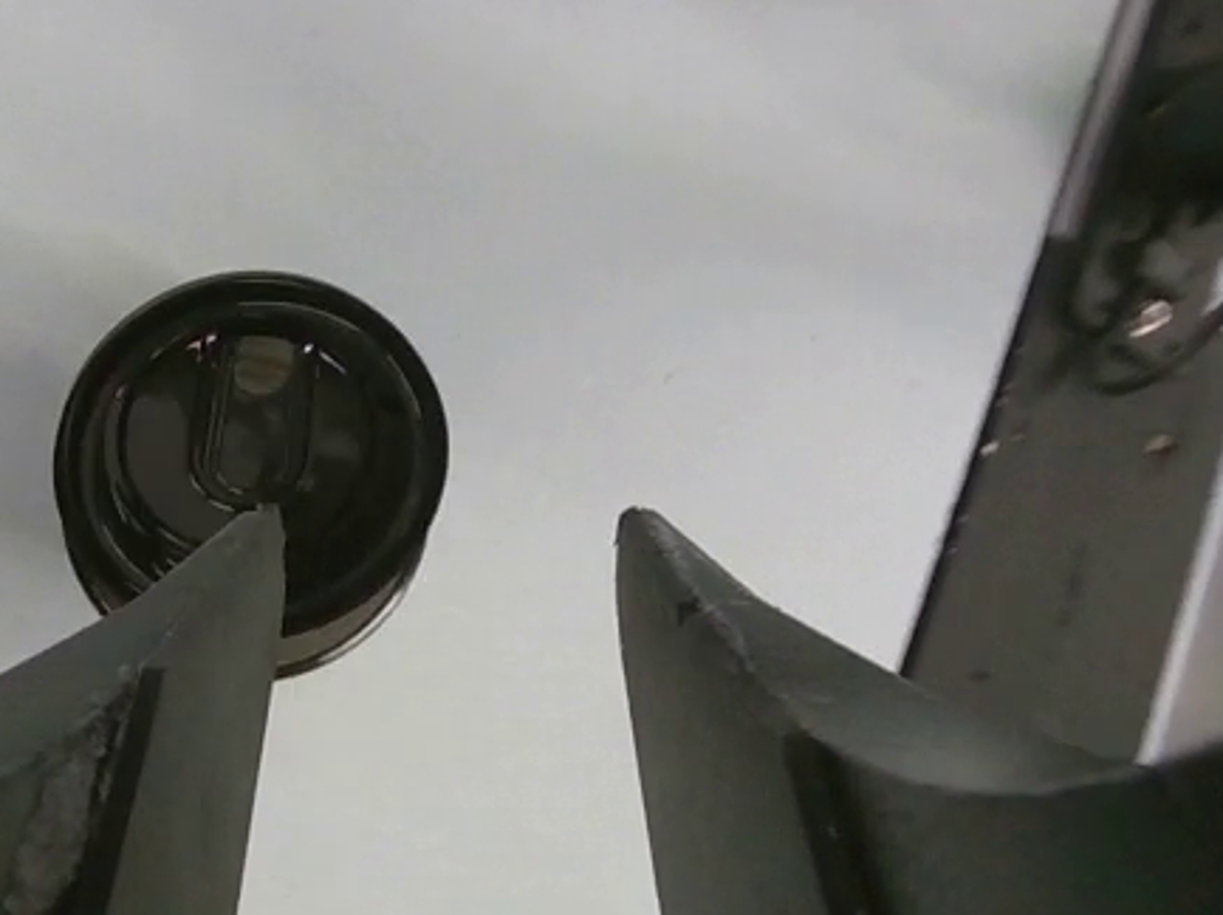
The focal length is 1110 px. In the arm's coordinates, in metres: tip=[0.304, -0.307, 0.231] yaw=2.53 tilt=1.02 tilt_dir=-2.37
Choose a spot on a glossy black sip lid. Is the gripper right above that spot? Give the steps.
Glossy black sip lid: at (252, 388)
Spot straight below the gripper: (306, 536)
Error right in the image ~ -0.014 m
Error up in the image ~ 0.034 m
Image right, in the arm's axes = (cos(yaw), sin(yaw)) = (cos(2.53), sin(2.53)) = (-0.819, 0.574)
Image up, in the arm's axes = (-sin(yaw), cos(yaw)) = (-0.574, -0.819)
Move = error right * image right + error up * image up = -0.014 * (-0.819, 0.574) + 0.034 * (-0.574, -0.819) = (-0.008, -0.036) m
Target = tip + move = (0.304, -0.307) + (-0.008, -0.036) = (0.296, -0.343) m
Length of the move = sqrt((-0.008)**2 + (-0.036)**2) = 0.037 m
Lined up (within 0.02 m)? 0.037 >= 0.02, so no
